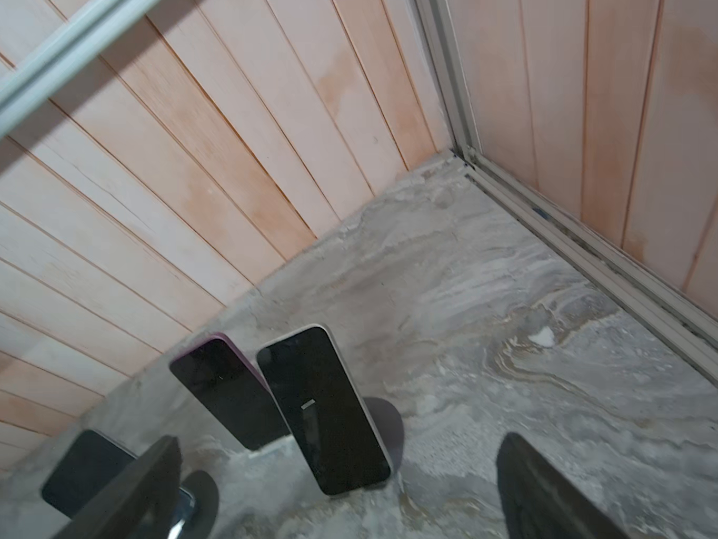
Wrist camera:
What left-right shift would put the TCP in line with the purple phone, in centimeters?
Left 12.3 centimeters

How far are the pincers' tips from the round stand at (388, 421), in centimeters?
Approximately 30.6 centimeters

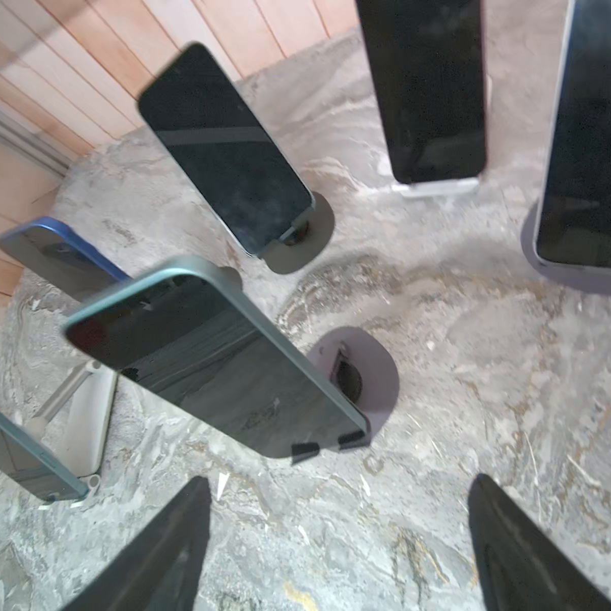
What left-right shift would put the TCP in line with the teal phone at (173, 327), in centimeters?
Left 5.8 centimeters

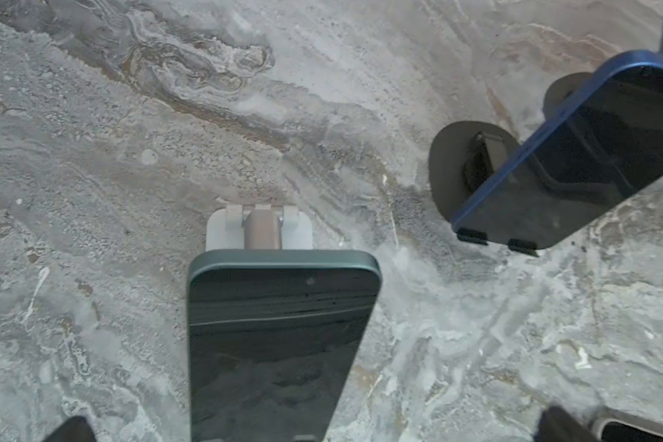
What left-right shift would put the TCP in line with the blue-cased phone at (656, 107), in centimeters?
Right 14.4 centimeters

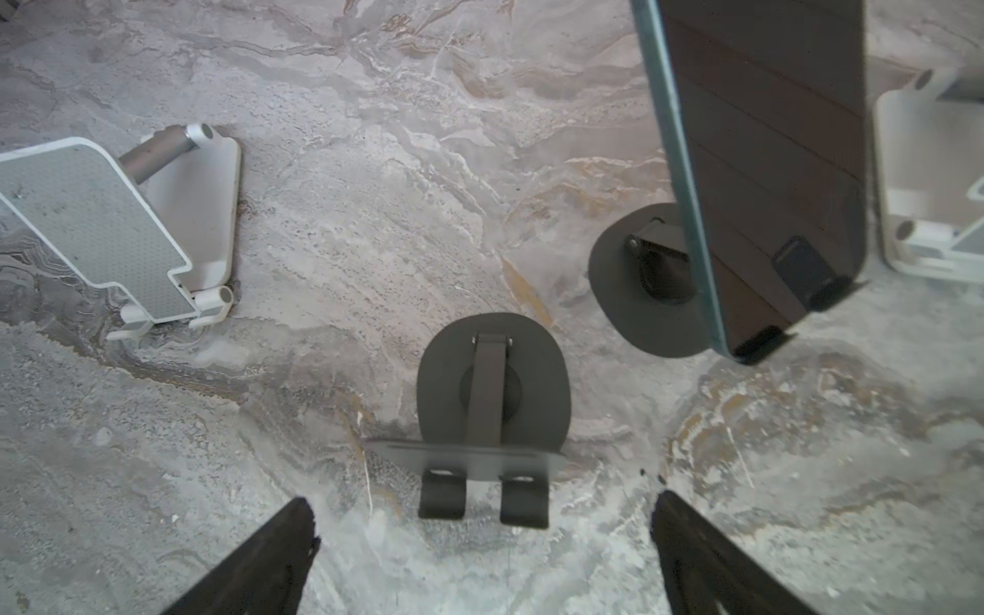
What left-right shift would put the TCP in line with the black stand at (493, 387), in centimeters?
Right 0.7 centimeters

